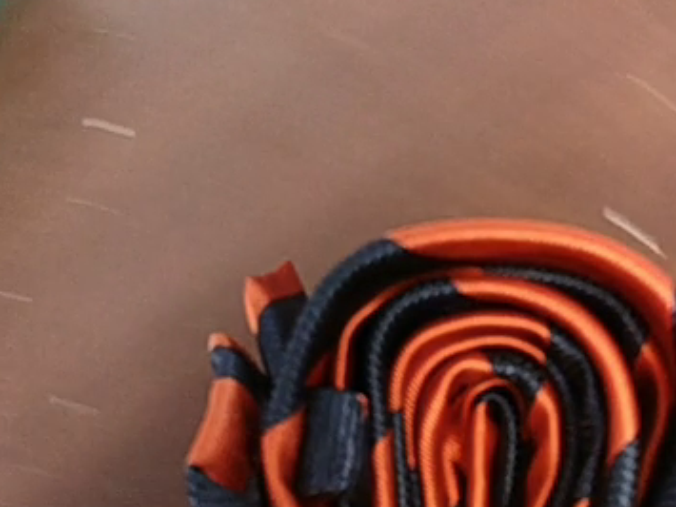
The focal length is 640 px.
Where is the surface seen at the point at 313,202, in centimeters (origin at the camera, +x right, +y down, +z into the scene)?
(-0.9, -1.7, 22.2)

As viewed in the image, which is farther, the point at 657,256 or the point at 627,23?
the point at 627,23

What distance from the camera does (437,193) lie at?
8.35 inches

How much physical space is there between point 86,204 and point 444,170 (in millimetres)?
144

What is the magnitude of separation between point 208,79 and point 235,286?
94 mm

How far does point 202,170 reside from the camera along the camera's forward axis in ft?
0.79

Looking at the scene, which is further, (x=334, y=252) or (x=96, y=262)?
(x=96, y=262)

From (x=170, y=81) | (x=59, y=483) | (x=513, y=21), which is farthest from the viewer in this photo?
(x=170, y=81)

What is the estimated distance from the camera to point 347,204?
0.22m

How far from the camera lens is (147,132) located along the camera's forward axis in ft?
0.84

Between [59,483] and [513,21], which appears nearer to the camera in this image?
[59,483]

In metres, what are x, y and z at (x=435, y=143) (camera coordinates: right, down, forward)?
(0.034, -0.038, 0.219)

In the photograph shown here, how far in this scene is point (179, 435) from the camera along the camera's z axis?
7.97 inches

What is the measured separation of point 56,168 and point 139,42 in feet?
0.23

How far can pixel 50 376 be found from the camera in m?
0.22

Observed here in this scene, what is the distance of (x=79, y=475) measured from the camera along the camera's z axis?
206 mm

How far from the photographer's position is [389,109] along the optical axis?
0.754ft

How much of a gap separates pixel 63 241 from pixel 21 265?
0.075ft

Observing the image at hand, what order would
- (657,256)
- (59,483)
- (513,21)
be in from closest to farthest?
1. (657,256)
2. (59,483)
3. (513,21)

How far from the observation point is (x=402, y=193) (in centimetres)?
21.5

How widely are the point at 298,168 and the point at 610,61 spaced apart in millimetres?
123

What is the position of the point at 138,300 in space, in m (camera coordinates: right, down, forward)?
(-0.073, 0.017, 0.226)
